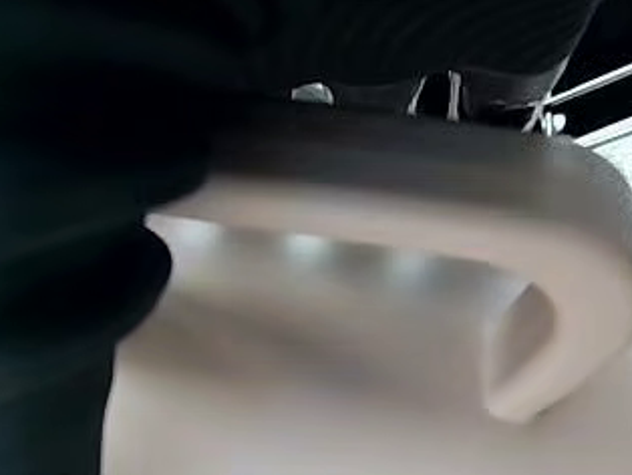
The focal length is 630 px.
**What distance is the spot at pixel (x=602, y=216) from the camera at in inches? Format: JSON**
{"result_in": 2.5}

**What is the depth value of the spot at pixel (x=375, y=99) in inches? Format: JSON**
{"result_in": 4.6}

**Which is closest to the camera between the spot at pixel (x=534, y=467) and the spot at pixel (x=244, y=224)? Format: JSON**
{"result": "spot at pixel (x=244, y=224)"}

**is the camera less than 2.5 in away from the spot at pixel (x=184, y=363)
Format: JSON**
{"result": false}

